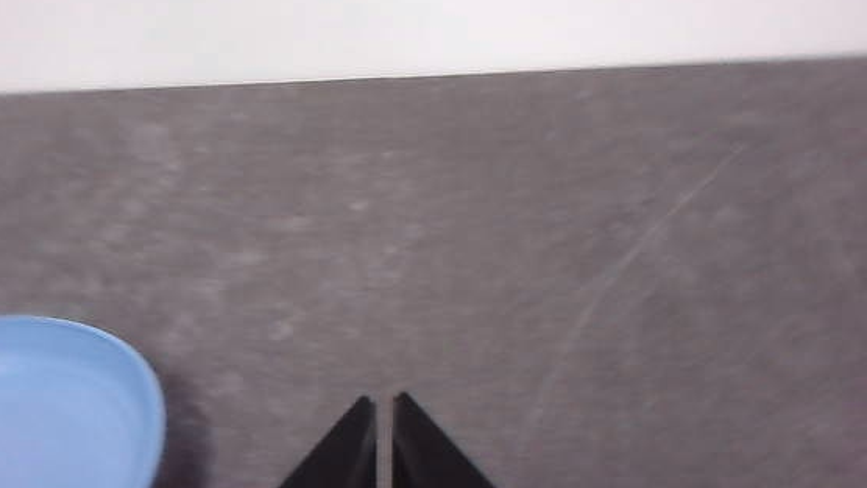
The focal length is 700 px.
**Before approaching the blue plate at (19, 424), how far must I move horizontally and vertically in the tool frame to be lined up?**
left by 15.8 cm; down by 11.0 cm

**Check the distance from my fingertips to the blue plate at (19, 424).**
24.7 cm

